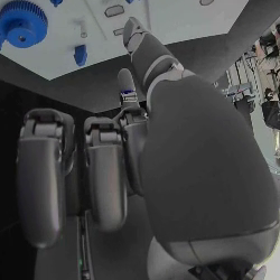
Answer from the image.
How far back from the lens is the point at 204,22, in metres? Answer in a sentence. The estimated depth of the point at 204,22 from the camera is 0.193 m.
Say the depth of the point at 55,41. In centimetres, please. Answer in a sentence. The range from the camera to the point at 55,41 is 17.8 cm.
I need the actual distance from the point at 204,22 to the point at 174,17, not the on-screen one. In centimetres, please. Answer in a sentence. A straight line from the point at 204,22 to the point at 174,17 would be 6.1 cm long.
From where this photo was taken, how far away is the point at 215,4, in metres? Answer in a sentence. Seen from the camera, the point at 215,4 lies at a depth of 0.153 m.
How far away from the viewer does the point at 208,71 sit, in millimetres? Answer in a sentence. From the viewpoint of this photo, the point at 208,71 is 439 mm away.
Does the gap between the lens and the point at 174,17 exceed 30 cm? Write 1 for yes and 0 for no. 0
